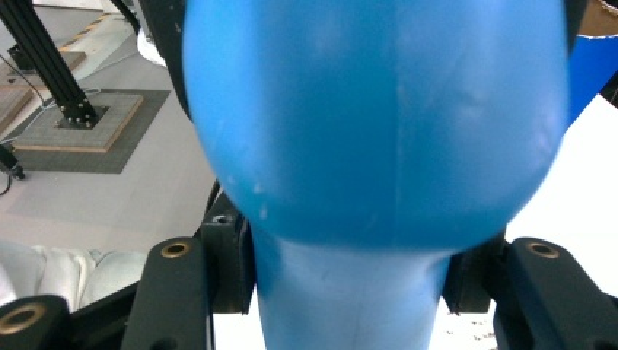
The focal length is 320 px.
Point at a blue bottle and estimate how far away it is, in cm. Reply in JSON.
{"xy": [378, 107], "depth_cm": 4.4}
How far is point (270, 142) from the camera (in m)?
0.046
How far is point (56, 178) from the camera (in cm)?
123.5
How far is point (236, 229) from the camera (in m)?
0.074
